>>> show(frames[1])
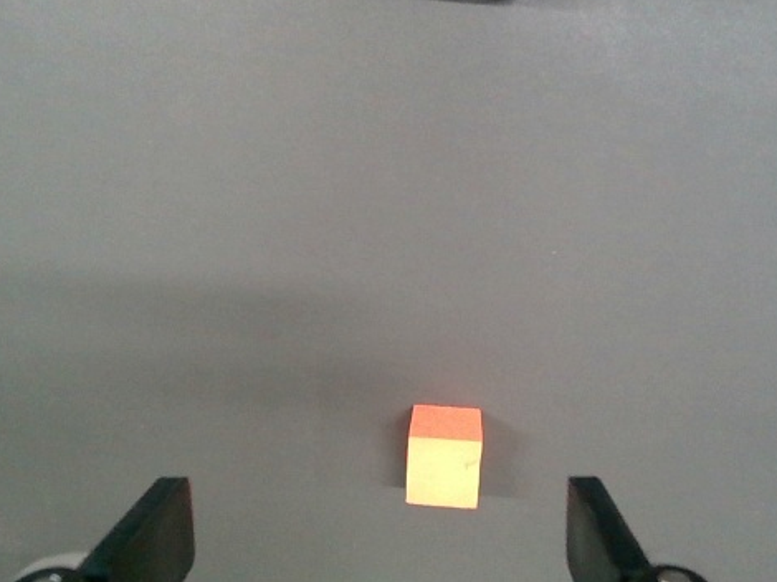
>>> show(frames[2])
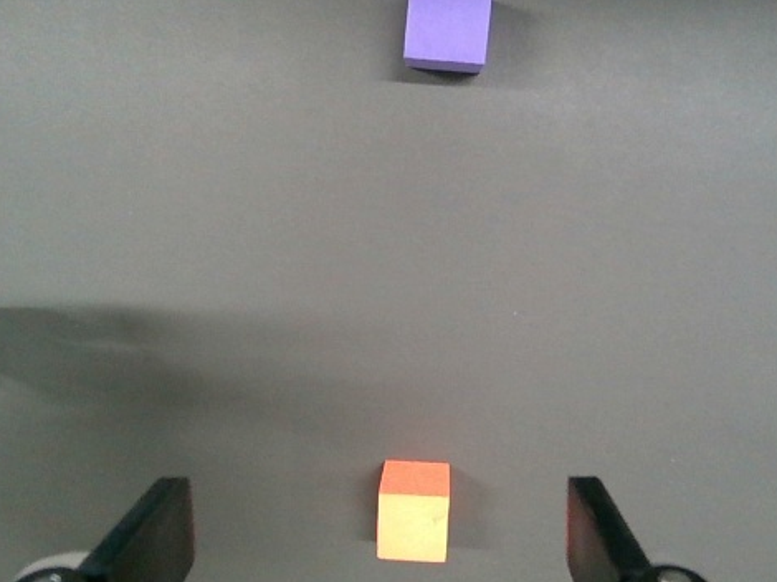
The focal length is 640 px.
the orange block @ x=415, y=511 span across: 6.0 cm
